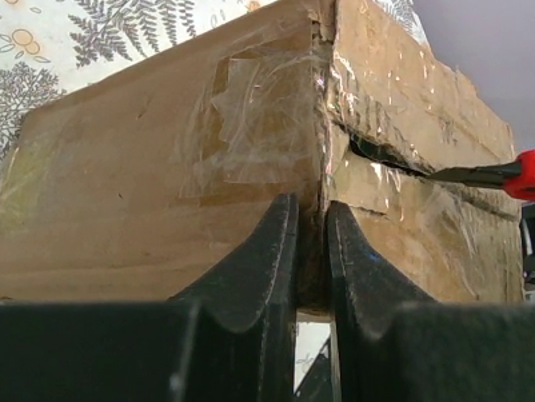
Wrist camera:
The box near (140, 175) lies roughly 0.08 m from the fingertips.
